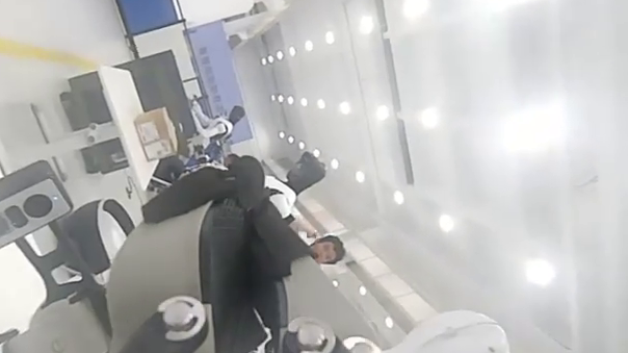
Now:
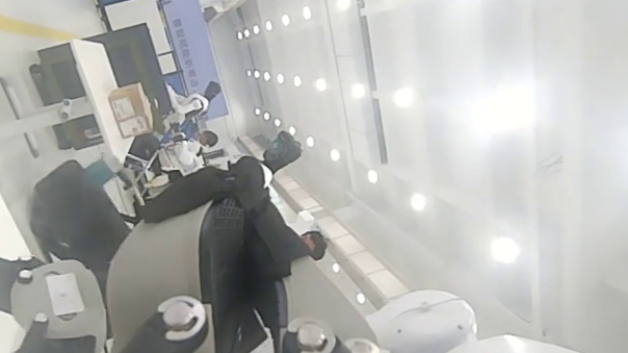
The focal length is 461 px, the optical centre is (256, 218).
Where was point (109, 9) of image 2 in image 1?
[137, 39]
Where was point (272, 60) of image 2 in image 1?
[296, 85]
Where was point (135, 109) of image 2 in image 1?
[160, 133]
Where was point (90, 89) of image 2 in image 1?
[117, 113]
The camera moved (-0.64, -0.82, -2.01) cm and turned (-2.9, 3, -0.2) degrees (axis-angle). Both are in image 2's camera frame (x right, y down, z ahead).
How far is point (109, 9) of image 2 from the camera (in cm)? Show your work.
Match in image 1: (137, 39)
Lens distortion: small
Corrected for the turn = (137, 39) rotated by (2.9, -3, 0.2) degrees = (109, 8)
Shift in y = 8 − 9 = -1 px, too small to triangulate
Depth by eye ≈ 573.4 cm
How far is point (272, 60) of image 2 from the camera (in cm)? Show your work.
Match in image 1: (296, 85)
Lens distortion: small
Corrected for the turn = (296, 85) rotated by (2.9, -3, 0.2) degrees = (273, 60)
Shift in x = 273 − 272 = 1 px, too small to triangulate
Depth by eye ≈ 658.6 cm
